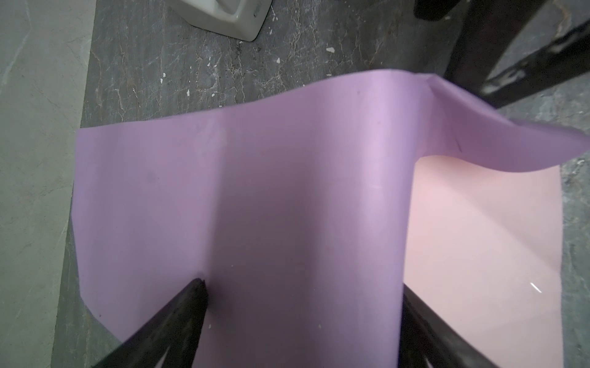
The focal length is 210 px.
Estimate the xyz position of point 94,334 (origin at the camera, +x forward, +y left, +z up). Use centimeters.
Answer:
(29.4, 28.5, -21.4)

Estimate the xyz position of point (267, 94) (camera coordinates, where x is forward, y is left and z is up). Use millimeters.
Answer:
(178, 23, 64)

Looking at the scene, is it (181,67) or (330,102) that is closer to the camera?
(330,102)

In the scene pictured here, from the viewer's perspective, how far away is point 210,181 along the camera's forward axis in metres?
0.095

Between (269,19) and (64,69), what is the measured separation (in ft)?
1.283

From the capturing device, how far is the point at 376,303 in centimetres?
6.1

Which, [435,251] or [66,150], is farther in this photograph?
[66,150]

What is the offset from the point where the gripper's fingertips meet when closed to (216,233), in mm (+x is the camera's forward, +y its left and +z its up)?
(-2, 34, 26)

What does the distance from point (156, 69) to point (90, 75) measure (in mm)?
183

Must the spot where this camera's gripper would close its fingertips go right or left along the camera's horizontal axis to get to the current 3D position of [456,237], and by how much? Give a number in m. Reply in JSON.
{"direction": "right", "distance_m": 0.092}

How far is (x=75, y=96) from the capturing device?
351 mm

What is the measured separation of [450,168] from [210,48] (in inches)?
9.11

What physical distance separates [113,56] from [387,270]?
424mm

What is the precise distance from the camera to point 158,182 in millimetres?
110

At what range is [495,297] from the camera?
0.108m

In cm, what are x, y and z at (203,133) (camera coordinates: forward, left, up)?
(9.8, 4.3, 1.8)

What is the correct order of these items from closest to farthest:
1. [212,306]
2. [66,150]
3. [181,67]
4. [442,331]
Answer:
1. [442,331]
2. [212,306]
3. [181,67]
4. [66,150]

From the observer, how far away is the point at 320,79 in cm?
15.7

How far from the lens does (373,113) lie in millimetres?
62

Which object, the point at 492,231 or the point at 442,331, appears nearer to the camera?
the point at 442,331

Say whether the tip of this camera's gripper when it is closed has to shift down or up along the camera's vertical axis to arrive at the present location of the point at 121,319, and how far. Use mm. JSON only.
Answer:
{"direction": "down", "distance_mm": 28}

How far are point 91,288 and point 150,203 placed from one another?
8.1 centimetres

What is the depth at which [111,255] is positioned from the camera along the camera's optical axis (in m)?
0.126

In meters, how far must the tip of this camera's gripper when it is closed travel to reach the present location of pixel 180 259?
0.057

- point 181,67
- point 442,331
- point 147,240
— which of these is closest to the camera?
point 442,331

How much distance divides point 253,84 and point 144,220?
13.1 centimetres

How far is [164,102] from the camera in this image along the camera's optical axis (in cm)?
24.3
